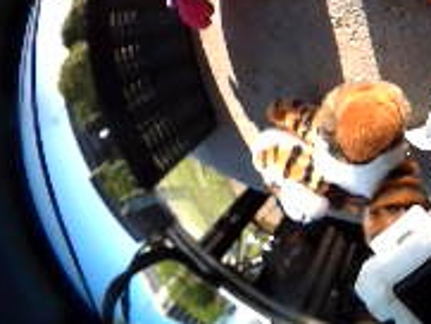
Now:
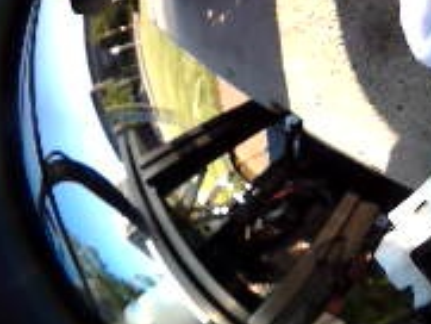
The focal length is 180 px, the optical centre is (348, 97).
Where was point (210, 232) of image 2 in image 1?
[254, 276]
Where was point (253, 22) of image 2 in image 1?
[246, 163]
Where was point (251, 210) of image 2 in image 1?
[277, 255]
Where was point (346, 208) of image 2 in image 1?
[329, 237]
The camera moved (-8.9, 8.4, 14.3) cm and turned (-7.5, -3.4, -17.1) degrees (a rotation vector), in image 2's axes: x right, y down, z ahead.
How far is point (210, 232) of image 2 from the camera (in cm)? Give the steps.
Same point in image 1: (254, 276)
Lens distortion: too large to triangulate
Depth by eye ≈ 24.9 cm
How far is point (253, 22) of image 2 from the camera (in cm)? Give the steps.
Same point in image 1: (246, 163)
Lens distortion: too large to triangulate
Depth by eye ≈ 13.4 cm
